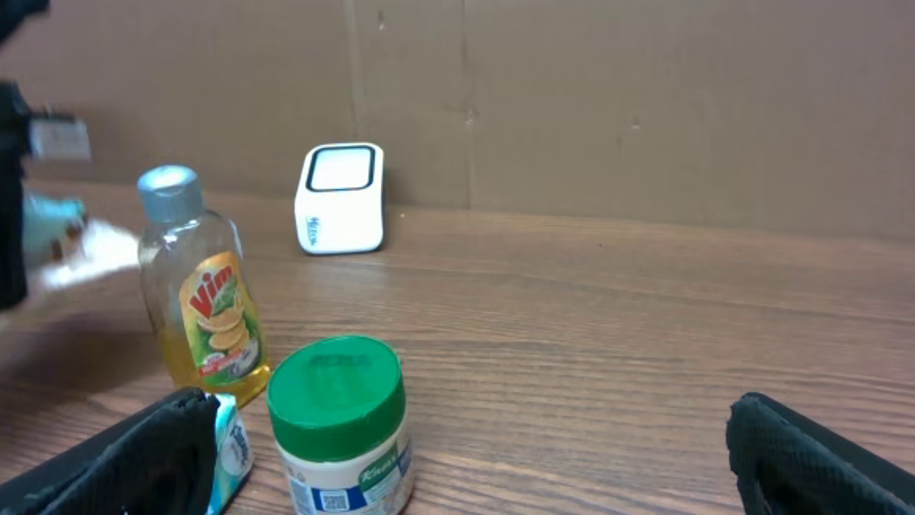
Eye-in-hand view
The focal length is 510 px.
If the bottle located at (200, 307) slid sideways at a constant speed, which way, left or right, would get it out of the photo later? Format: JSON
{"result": "right"}
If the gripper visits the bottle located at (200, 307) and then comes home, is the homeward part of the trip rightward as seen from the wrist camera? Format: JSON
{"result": "yes"}
